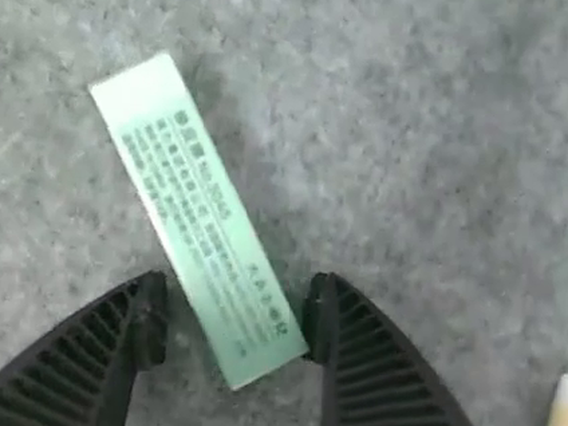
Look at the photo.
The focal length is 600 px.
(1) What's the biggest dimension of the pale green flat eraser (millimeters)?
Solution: Somewhere around 65mm.
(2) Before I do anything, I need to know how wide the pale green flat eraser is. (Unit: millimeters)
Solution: Looks like 17mm.
